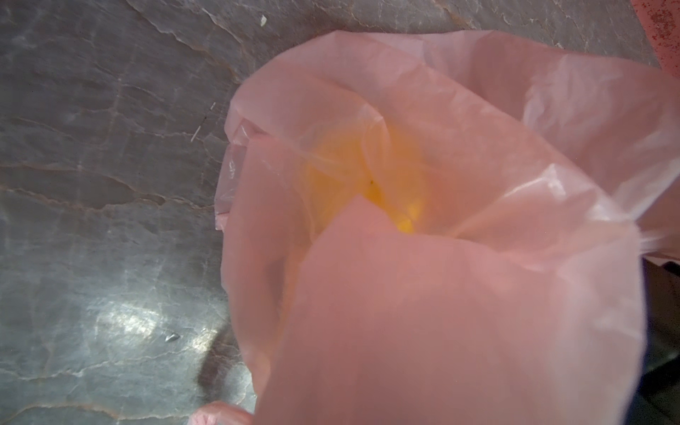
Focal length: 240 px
> checking depth order, the spot at (489, 20) or the spot at (104, 289) nearer the camera?
the spot at (104, 289)
> Taking depth into account, what's the distance between the spot at (168, 396) and the spot at (128, 355)? Report lengths in millimeters.
31mm
> Estimate the camera's range to the spot at (63, 380). Report lengths in millimeters.
116mm
> distance the spot at (63, 380) and the spot at (93, 113)
Report lengths in millimeters.
123mm
